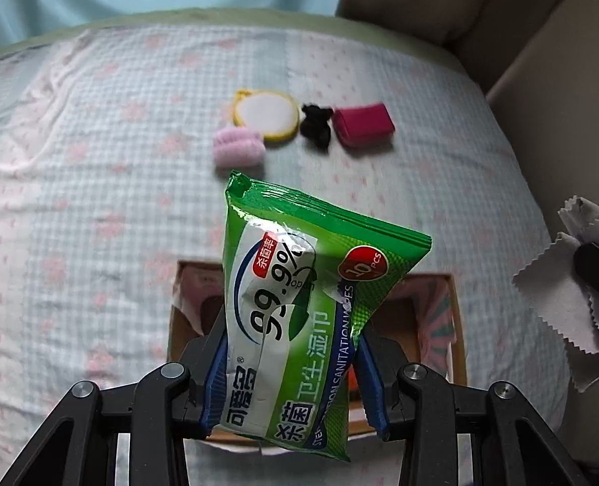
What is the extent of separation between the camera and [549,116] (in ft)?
1.956

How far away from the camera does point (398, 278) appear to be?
98 millimetres

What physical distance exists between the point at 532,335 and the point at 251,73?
70.3cm

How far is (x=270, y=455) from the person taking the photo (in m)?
0.308

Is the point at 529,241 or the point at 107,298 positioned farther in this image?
the point at 529,241

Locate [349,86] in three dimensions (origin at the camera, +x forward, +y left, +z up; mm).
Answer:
(541, -97, 299)

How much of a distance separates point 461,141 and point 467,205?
15.6cm

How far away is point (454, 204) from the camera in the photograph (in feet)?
1.617

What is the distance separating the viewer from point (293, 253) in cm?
9.0

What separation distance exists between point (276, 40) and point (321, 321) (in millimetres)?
640

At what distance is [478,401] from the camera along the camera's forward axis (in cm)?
6.9

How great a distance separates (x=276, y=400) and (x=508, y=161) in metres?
0.720

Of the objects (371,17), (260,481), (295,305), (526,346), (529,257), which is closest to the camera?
(295,305)

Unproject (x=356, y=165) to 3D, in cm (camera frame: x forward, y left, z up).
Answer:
(47.9, -9.0, 12.2)

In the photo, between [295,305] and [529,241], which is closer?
[295,305]

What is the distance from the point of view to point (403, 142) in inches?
20.40

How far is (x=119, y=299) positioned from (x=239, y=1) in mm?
902

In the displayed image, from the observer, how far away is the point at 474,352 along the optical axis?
40.4 cm

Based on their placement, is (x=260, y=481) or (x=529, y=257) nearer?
(x=260, y=481)

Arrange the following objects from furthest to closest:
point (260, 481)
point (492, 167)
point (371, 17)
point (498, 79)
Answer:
point (498, 79) → point (371, 17) → point (492, 167) → point (260, 481)

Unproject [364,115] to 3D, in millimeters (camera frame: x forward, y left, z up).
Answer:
(467, -106, 206)

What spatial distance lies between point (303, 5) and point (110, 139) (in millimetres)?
751

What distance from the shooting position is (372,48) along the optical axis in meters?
0.601
